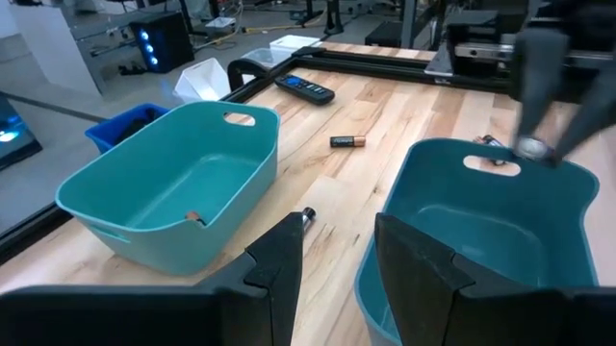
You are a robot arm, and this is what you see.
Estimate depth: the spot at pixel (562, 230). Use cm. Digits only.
25.9
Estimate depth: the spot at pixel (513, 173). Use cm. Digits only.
28.8
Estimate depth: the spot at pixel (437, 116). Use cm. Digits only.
49.1
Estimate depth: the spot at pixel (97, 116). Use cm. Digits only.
268.2
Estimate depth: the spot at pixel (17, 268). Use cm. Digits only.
31.0
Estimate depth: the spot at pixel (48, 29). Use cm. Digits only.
279.4
